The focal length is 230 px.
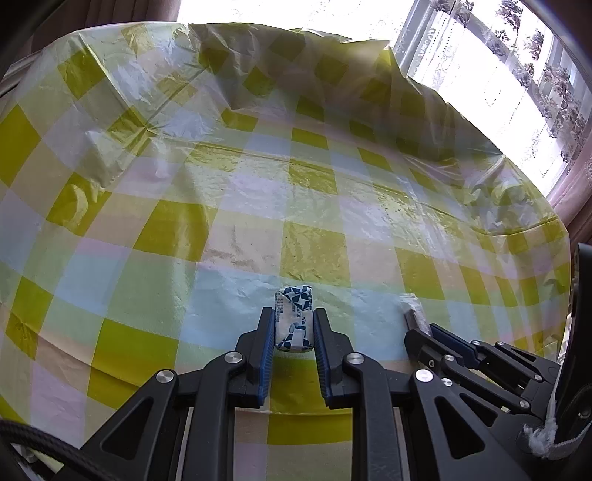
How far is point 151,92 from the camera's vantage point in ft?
0.643

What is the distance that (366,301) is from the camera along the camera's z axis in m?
0.167

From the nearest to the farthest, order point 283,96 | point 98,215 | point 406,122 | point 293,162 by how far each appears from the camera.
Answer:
point 98,215 → point 293,162 → point 283,96 → point 406,122

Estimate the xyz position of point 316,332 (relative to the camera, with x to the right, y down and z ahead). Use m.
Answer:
(0.011, 0.035, 0.102)

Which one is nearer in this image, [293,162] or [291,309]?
[291,309]

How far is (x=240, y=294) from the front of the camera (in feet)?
0.474

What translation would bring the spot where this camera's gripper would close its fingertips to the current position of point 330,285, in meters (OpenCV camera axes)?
(0.029, -0.013, 0.037)

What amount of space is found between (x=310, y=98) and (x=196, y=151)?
277 millimetres

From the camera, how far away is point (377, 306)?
0.546ft

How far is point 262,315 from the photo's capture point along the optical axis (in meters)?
0.112

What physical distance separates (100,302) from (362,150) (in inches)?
15.68

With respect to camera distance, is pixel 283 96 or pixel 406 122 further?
pixel 406 122

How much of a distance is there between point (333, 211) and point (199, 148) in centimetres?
16.8

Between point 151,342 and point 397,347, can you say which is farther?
point 397,347

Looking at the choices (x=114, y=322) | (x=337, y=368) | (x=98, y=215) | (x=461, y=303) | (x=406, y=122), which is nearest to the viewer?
(x=337, y=368)

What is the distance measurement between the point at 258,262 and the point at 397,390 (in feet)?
0.406

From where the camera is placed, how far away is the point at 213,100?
27.8 centimetres

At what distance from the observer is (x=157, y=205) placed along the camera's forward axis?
0.548ft

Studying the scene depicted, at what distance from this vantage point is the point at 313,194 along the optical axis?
22.7 centimetres

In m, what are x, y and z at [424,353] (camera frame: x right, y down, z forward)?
(0.091, 0.067, 0.127)

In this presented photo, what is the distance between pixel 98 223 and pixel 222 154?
0.497ft

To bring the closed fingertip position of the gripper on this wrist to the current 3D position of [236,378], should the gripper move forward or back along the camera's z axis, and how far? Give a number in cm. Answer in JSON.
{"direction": "back", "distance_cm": 5.7}

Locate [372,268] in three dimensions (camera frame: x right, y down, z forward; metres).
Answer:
(0.070, 0.011, 0.188)

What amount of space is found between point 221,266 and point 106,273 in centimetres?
8.8

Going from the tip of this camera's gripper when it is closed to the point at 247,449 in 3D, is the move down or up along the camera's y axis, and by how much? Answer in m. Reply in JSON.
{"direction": "down", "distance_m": 0.071}

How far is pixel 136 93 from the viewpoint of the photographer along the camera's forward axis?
0.175 metres

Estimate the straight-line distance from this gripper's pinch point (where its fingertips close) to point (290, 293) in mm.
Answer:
17
